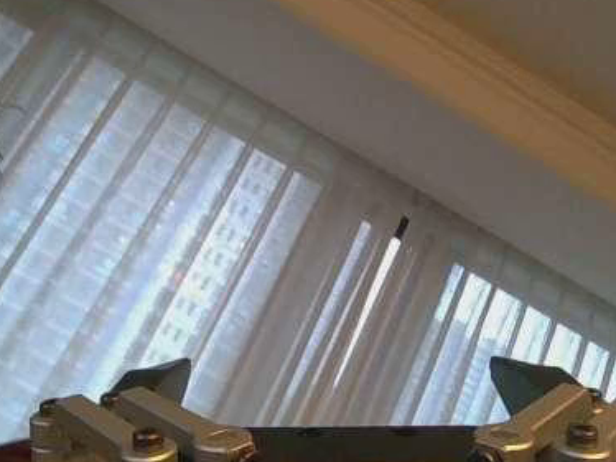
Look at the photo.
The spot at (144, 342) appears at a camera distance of 2.5 m.
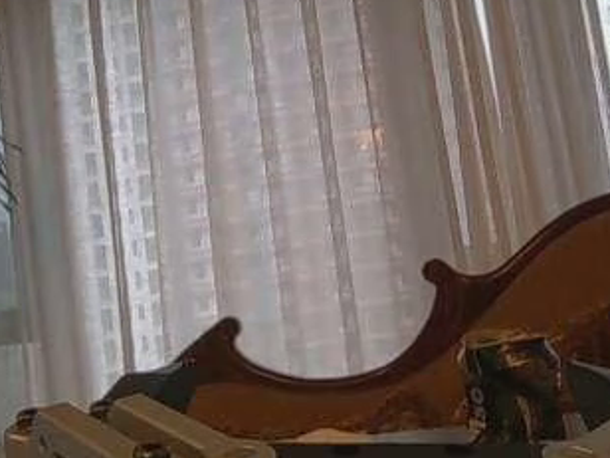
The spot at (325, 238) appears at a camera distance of 2.6 m.
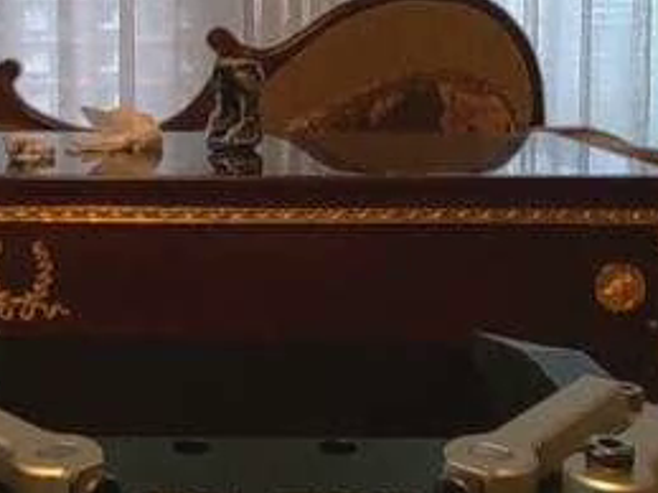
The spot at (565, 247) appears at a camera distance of 0.9 m.
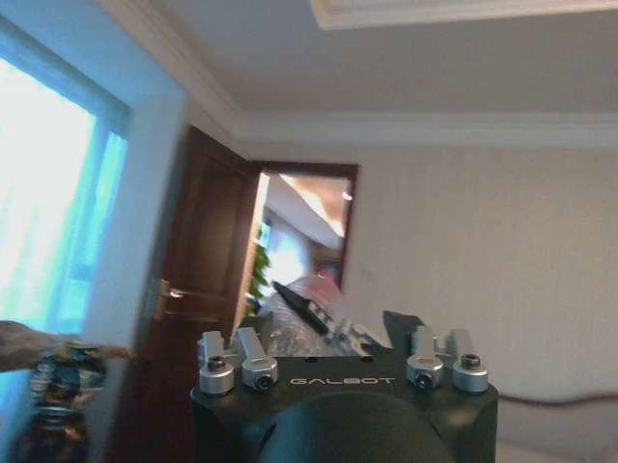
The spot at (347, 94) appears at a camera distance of 2.5 m.
